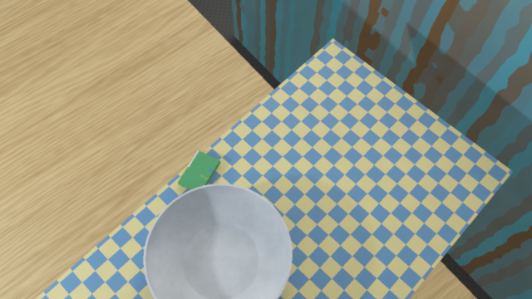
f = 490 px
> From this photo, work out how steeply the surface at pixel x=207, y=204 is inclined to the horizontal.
41 deg
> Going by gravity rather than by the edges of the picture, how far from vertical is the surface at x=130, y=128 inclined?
90 deg
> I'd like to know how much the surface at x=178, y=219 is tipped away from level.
43 deg
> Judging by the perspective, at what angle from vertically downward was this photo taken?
26 deg
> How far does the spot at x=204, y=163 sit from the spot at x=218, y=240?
0.107 m
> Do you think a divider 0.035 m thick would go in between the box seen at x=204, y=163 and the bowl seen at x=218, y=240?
No
